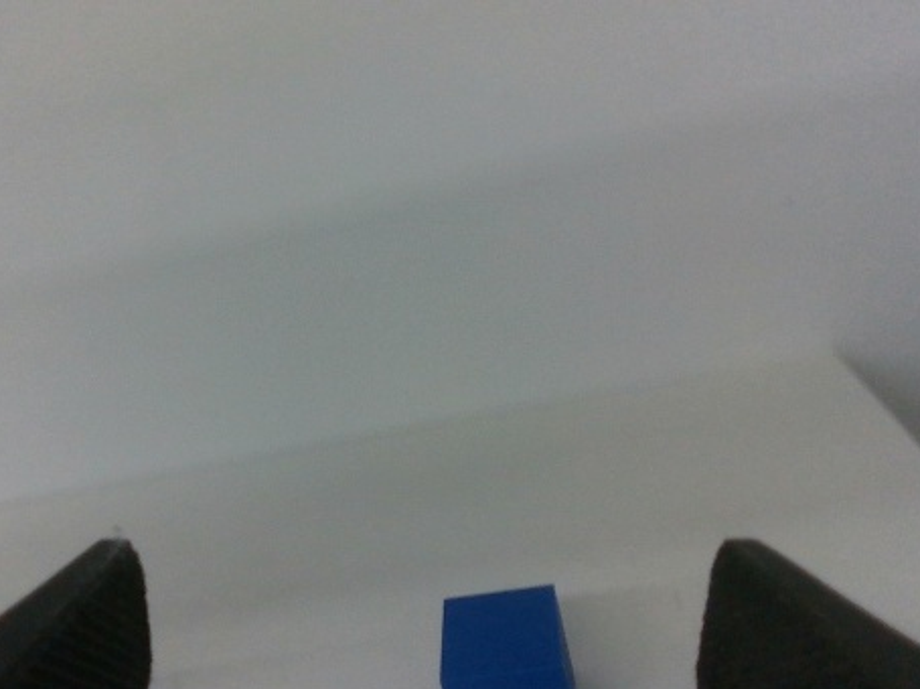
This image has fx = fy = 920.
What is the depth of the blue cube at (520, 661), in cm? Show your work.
Real size ≈ 4.9 cm
Opposite edges: (441, 673), (568, 655)
Size in pixels = sqrt((568 - 441)^2 + (673 - 655)^2) = 128 px
Distance from the camera = focal length * real size / size in pixels = 920 * 4.9 / 128 = 35.2 cm
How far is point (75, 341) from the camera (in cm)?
67.4
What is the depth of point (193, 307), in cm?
65.5
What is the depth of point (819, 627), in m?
0.09
